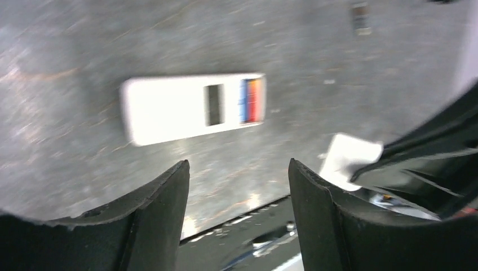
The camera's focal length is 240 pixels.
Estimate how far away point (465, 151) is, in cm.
16.4
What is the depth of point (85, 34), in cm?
17.1
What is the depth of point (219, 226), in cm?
28.9
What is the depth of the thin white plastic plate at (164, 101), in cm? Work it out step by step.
Real size ~ 5.3 cm
Opposite edges: (192, 75), (195, 136)
Size in pixels = sqrt((195 - 192)**2 + (136 - 75)**2) = 61 px
Depth = focal length * real size / size in pixels = 240 * 5.3 / 61 = 20.9 cm
